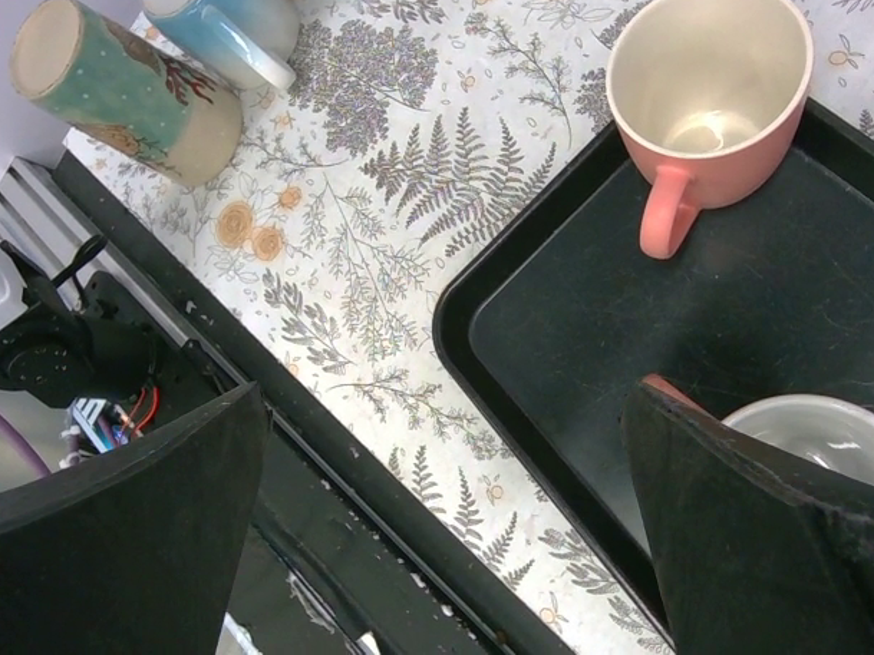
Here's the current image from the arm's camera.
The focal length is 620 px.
For this image, determine the depth of the green mug at pixel x=92, y=73.
A) 15.9 inches
B) 41.6 inches
C) 25.7 inches
Answer: A)
How far in the gripper's pointing direction does the black rectangular plastic tray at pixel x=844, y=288 lie beyond the fingertips?
A) 5.2 inches
B) 3.1 inches
Answer: A)
What's the along-axis gap between the gripper tips and the pink glazed mug at pixel x=708, y=73?
A) 8.4 inches
B) 15.7 inches
Answer: A)
Does the green mug at pixel x=92, y=73 sit on the left-hand side of the gripper in this picture?
A) Yes
B) No
Answer: A)
